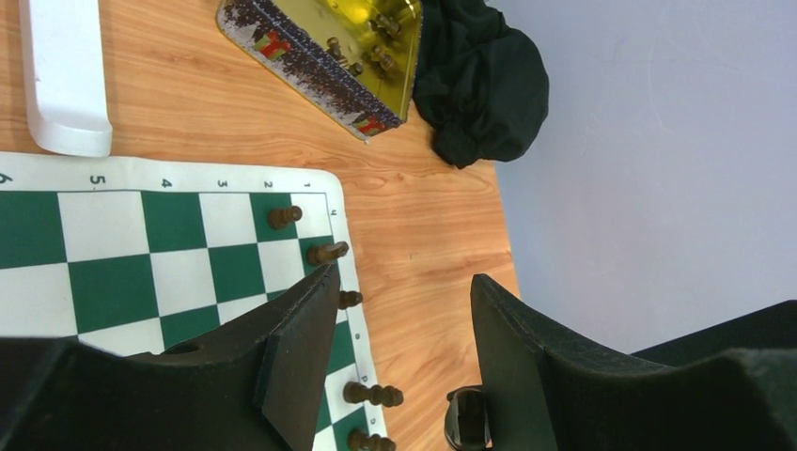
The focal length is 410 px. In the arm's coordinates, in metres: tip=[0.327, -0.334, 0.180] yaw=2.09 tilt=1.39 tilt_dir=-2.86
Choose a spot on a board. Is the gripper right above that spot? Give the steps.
Board: pixel (145, 254)
Spot straight below the gripper: (191, 323)
Gap right in the picture ~ -0.036 m
Gap up in the picture ~ 0.034 m
Picture right, in the arm's axes = (cos(yaw), sin(yaw)) = (cos(2.09), sin(2.09)) = (-0.496, 0.868)
Picture up, in the arm's axes = (-sin(yaw), cos(yaw)) = (-0.868, -0.496)
Move = gap right * picture right + gap up * picture up = -0.036 * (-0.496, 0.868) + 0.034 * (-0.868, -0.496) = (-0.012, -0.048) m
Goal = tip + move = (0.327, -0.334) + (-0.012, -0.048) = (0.315, -0.382) m
Distance to move = sqrt((-0.012)**2 + (-0.048)**2) = 0.049 m
Lined up (within 0.02 m)? 0.049 >= 0.02, so no
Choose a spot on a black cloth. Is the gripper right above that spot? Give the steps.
Black cloth: pixel (479, 94)
Spot straight below the gripper: (191, 323)
Gap right in the picture ~ 0.229 m
Gap up in the picture ~ 0.290 m
Picture right, in the arm's axes = (cos(yaw), sin(yaw)) = (cos(2.09), sin(2.09)) = (-0.496, 0.868)
Picture up, in the arm's axes = (-sin(yaw), cos(yaw)) = (-0.868, -0.496)
Move = gap right * picture right + gap up * picture up = 0.229 * (-0.496, 0.868) + 0.290 * (-0.868, -0.496) = (-0.365, 0.055) m
Goal = tip + move = (0.327, -0.334) + (-0.365, 0.055) = (-0.038, -0.279) m
Distance to move = sqrt((-0.365)**2 + 0.055**2) = 0.369 m
Lined up (within 0.02 m)? 0.369 >= 0.02, so no
